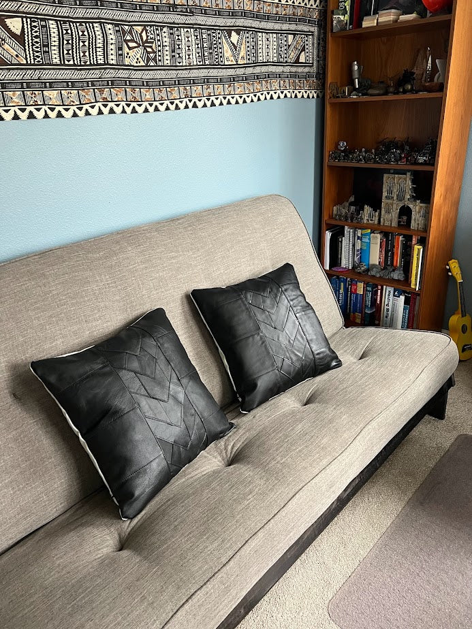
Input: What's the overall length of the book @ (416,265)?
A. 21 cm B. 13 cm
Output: A
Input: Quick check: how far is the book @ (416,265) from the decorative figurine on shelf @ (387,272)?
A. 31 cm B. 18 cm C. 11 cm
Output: B
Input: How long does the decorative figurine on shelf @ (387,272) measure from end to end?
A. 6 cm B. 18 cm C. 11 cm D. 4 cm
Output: B
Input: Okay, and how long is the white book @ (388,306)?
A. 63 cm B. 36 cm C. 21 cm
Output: C
